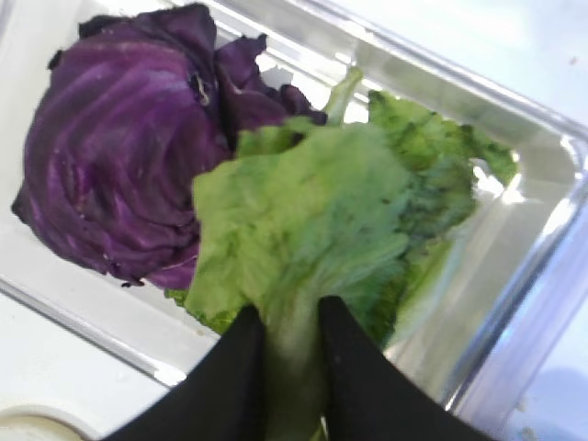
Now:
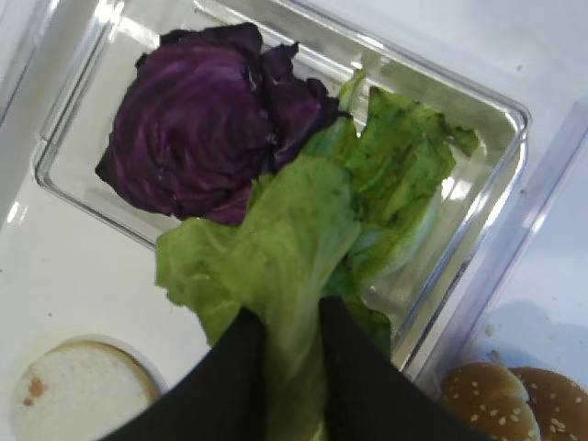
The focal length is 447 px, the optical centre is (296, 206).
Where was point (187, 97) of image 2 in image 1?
[113, 118]
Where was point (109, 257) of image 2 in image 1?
[45, 309]
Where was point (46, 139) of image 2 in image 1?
out of view
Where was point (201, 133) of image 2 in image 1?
[134, 169]
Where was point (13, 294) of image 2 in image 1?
out of view
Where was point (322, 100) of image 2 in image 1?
[303, 116]
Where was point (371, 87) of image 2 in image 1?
[370, 92]
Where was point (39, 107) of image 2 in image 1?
out of view
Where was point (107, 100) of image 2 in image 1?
[27, 110]
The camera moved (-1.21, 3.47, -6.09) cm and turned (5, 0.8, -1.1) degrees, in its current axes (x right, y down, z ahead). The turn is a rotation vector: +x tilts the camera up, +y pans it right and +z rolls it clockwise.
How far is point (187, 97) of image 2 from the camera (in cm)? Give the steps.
Match in image 1: (113, 118)
Lens distortion: small
With the camera's turn undone = (113, 118) rotated by (-5, -0.8, 1.1) degrees = (110, 154)
Disparity in x = 110 − 187 = -77 px
Pixels from centre = 110 − 296 = -186 px
Depth = (focal length × move right − pixels from centre × move ahead) ÷ disparity = (447 × (-1.21) − (-186) × (-6.09)) ÷ (-77) = (-540.87 − 1132.74) ÷ (-77) = -1673.61 ÷ (-77) = 21.7 cm
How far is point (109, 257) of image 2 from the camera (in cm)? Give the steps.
Match in image 1: (45, 309)
Lens distortion: small
With the camera's turn undone = (45, 309) rotated by (-5, -0.8, 1.1) degrees = (28, 347)
Disparity in y = 347 − 257 = 90 px
Pixels from centre = 347 − 206 = 141 px
Depth = (focal length × move down − pixels from centre × move ahead) ÷ disparity = (447 × 3.47 − 141 × (-6.09)) ÷ 90 = (1551.09 − (-858.69)) ÷ 90 = 2409.78 ÷ 90 = 26.8 cm
